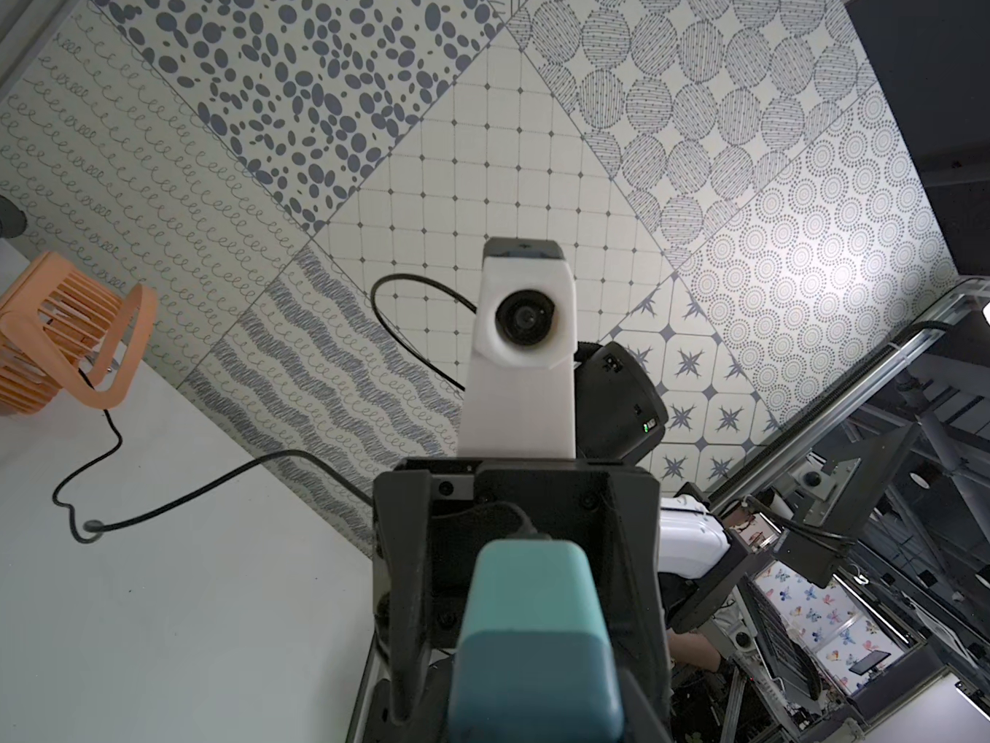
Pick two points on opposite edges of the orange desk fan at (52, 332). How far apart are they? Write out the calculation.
Real size ≈ 12.6 cm
Opposite edges: (23, 412), (76, 268)
Size in the image = √((76 - 23)² + (412 - 268)²) = 153 px
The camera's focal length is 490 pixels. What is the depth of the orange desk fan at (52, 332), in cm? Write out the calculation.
Distance = focal length × real size / size in the image = 490 × 12.6 / 153 = 40.4 cm
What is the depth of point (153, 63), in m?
0.54
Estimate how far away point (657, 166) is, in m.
0.61
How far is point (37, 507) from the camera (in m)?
0.40
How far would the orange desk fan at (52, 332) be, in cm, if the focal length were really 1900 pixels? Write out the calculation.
Distance = focal length × real size / size in the image = 1900 × 12.6 / 153 = 156.5 cm
